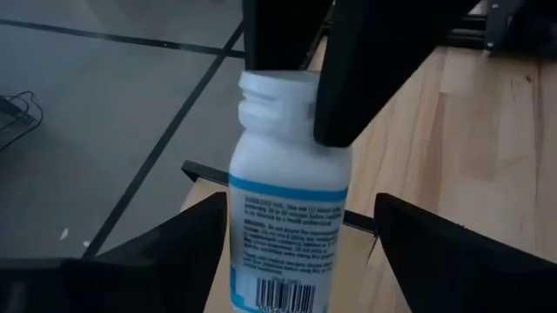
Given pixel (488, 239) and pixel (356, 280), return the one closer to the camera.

Pixel (488, 239).

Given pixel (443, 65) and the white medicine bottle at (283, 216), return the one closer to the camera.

The white medicine bottle at (283, 216).

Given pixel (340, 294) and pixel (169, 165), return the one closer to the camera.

Pixel (340, 294).

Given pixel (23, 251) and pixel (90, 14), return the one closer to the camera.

Pixel (23, 251).

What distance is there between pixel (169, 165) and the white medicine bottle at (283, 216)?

Around 1642 mm.

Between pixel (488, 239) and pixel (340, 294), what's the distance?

Around 187 mm.

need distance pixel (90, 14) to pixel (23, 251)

Around 2297 mm.

